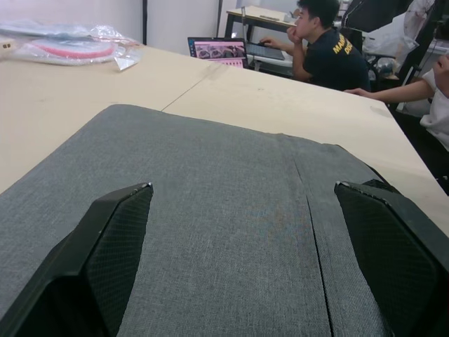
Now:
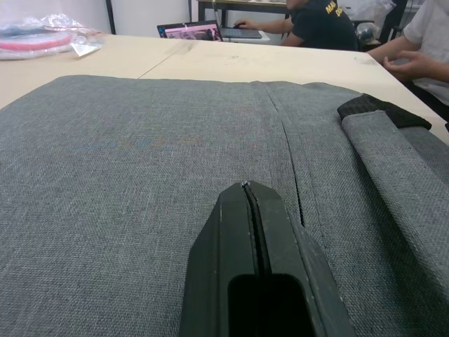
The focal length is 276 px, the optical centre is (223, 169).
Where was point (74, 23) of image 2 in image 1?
[117, 35]
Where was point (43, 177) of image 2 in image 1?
hidden
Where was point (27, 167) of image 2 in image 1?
hidden
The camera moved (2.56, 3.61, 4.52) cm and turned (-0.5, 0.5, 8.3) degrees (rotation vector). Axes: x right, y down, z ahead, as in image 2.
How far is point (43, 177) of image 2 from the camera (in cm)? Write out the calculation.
Match in image 1: hidden, so can't triangulate
Estimated depth ≈ 11.9 cm
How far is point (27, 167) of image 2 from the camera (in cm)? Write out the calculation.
Match in image 1: hidden, so can't triangulate
Estimated depth ≈ 12.6 cm
